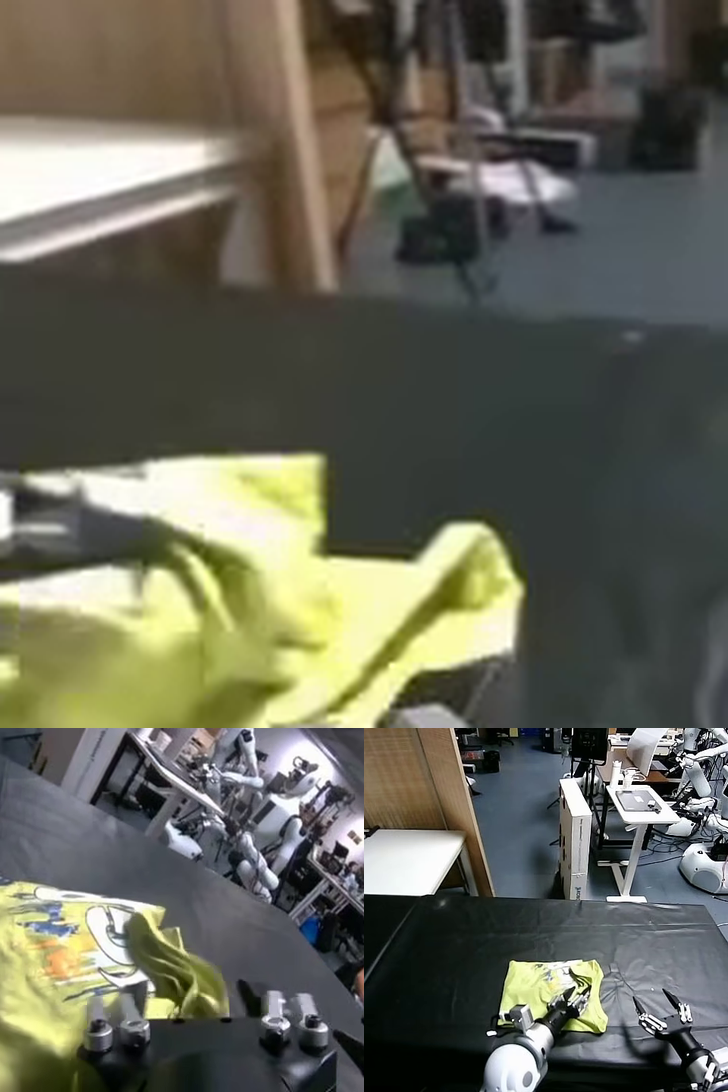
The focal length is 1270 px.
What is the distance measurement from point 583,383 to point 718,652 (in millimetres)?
239

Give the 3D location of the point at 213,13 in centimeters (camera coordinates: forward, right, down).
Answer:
(173.8, -18.1, -44.9)

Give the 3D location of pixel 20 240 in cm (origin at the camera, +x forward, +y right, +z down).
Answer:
(118.7, -27.8, -10.4)

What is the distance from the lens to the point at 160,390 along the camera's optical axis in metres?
0.638

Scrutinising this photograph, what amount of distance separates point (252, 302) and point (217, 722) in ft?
1.507

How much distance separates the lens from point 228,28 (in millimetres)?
1718

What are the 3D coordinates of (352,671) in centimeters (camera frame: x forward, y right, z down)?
(35.7, -0.2, 8.4)

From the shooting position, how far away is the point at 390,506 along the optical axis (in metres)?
0.493

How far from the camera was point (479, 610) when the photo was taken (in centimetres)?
38.8

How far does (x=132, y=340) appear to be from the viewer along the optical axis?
0.722 meters

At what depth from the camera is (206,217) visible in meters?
1.478

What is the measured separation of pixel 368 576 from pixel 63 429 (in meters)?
0.239

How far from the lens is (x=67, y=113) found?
184.7 centimetres

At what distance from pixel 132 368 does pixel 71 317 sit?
10.7 centimetres

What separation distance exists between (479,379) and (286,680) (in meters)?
0.284

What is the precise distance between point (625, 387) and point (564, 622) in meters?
0.206

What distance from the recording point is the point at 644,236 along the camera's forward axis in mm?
4117

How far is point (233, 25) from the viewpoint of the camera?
1.672m
